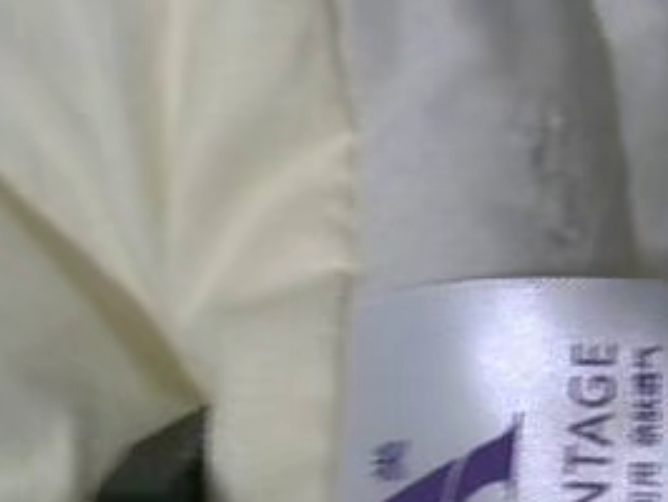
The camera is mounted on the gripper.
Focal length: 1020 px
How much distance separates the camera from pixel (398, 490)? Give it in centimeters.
8.0
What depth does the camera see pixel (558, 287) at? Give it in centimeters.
8.2
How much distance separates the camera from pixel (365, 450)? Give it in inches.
3.3
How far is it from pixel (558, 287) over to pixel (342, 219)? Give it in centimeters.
2.3
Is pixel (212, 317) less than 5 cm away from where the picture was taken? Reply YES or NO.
NO.
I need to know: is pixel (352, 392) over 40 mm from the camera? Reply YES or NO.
YES.
